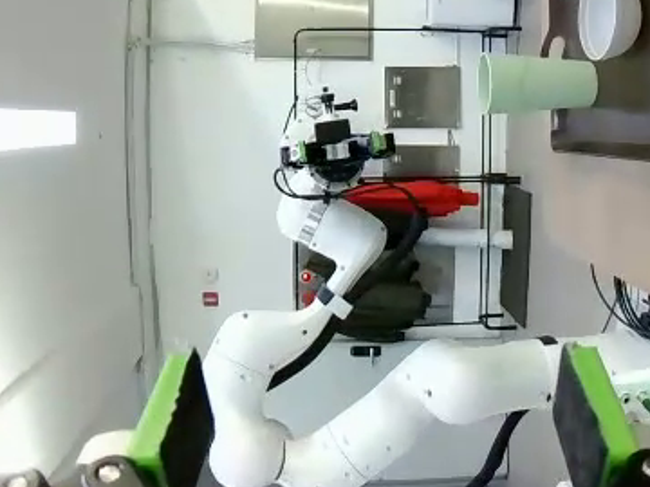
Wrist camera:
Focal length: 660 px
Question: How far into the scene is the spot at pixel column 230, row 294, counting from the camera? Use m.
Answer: roughly 4.361m

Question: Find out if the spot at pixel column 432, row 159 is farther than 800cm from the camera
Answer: nope

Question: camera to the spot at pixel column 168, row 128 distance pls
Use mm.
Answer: roughly 4160mm

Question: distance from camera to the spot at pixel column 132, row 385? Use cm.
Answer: roughly 382.6cm

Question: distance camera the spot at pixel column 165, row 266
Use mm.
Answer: roughly 4331mm

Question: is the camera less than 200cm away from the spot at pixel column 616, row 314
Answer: yep

